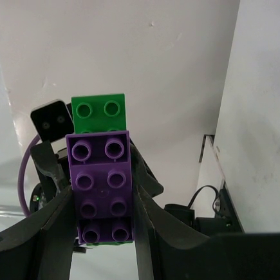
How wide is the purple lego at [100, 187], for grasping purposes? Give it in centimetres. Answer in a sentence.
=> Measured across, the purple lego at [100, 187] comes to 3.2 cm.
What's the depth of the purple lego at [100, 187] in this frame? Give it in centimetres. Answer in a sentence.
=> The purple lego at [100, 187] lies at roughly 13.7 cm from the camera.
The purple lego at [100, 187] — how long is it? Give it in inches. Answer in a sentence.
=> In the real world, the longest dimension of the purple lego at [100, 187] is about 2.4 in.
